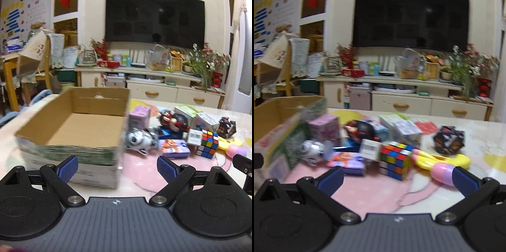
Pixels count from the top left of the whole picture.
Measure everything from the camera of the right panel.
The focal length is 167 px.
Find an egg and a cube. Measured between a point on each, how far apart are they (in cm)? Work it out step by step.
Egg: at (441, 173), depth ≈ 29.5 cm
Cube: at (396, 160), depth ≈ 29.7 cm
Offset in the image plane ≈ 8.7 cm
Depth offset = 29.7 − 29.5 = 0.2 cm
Distance = √(offset in the image plane² + depth offset²) = √(8.7² + 0.2²) = 8.7 cm
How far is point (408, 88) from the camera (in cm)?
147.6
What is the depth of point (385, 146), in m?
0.323
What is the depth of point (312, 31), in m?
1.534
